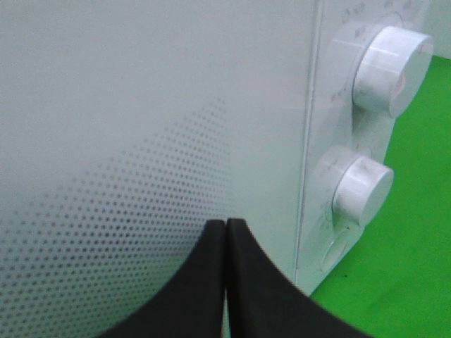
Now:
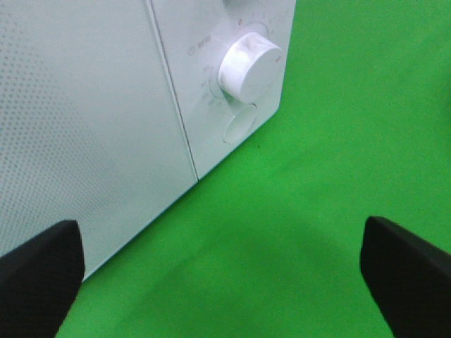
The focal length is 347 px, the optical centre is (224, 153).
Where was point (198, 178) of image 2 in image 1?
hidden
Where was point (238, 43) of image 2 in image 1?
[354, 166]
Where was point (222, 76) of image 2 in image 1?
[339, 199]
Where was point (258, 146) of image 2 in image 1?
[344, 276]
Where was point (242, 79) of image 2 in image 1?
[363, 201]
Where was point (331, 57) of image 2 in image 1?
[398, 182]
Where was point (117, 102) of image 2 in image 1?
[261, 223]
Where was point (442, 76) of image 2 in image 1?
out of view
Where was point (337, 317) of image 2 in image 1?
out of view
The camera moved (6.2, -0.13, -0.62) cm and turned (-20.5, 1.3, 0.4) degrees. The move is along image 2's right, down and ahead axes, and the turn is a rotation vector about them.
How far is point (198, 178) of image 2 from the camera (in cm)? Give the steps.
Same point in image 1: hidden, so can't triangulate
Estimated depth ≈ 27.0 cm
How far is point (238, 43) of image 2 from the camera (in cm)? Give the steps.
Same point in image 1: (354, 166)
Lens distortion: small
Without the rotation = (354, 166) rotated by (20.5, -1.3, -0.4) degrees = (351, 37)
Parallax in x = 351 - 238 = 113 px
Pixels from centre = 351 - 224 = 127 px
Depth = (focal length × move right - pixels from centre × move ahead) / parallax = (347 × 6.2 - 127 × (-0.62)) / 113 = (2151.4 - (-78.74)) / 113 = 2230.14 / 113 = 19.7 cm
